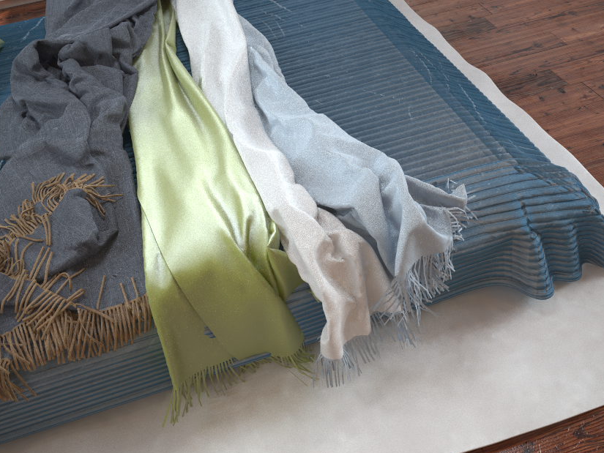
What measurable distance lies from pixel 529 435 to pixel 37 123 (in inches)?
58.8

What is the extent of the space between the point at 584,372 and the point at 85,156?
1.31 metres

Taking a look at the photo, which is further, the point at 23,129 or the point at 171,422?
the point at 23,129

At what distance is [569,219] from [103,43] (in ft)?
4.76

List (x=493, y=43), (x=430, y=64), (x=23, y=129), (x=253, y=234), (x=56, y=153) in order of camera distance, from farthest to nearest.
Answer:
1. (x=493, y=43)
2. (x=430, y=64)
3. (x=23, y=129)
4. (x=56, y=153)
5. (x=253, y=234)

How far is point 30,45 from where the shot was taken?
192 centimetres

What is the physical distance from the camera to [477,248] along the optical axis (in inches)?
60.1

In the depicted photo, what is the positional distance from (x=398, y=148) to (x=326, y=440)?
72 centimetres

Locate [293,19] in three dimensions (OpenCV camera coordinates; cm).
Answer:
(-3, -78, 234)

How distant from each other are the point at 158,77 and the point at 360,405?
1.17 metres

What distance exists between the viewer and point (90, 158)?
5.50 ft

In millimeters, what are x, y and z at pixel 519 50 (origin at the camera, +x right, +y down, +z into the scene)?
(897, -721, 2532)

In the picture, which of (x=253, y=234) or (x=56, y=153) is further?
(x=56, y=153)

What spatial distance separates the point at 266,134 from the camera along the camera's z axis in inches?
69.5

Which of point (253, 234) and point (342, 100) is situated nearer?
point (253, 234)

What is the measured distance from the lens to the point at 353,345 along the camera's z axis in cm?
145

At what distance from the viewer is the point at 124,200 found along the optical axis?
63.9 inches

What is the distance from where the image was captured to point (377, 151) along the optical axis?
5.09 ft

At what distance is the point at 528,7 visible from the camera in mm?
2793

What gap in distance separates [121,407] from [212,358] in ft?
0.89

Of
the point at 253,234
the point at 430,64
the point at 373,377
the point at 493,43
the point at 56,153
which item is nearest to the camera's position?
the point at 253,234

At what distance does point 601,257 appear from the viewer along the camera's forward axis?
64.6 inches

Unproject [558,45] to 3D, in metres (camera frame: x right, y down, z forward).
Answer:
(1.06, -0.74, 2.52)
